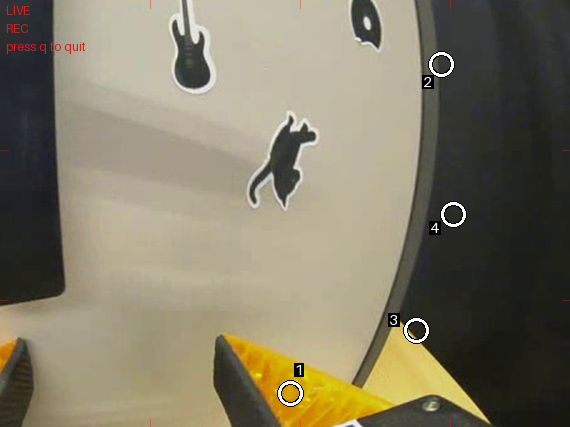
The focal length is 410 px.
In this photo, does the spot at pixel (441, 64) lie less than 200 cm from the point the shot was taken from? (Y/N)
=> Y.
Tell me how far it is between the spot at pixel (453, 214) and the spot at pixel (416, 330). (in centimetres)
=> 37.1 cm.
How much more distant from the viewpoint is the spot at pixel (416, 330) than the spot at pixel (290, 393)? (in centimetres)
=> 96.8 cm.
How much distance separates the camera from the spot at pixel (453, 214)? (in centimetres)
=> 98.3 cm.
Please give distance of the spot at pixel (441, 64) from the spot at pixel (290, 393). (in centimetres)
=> 96.5 cm.
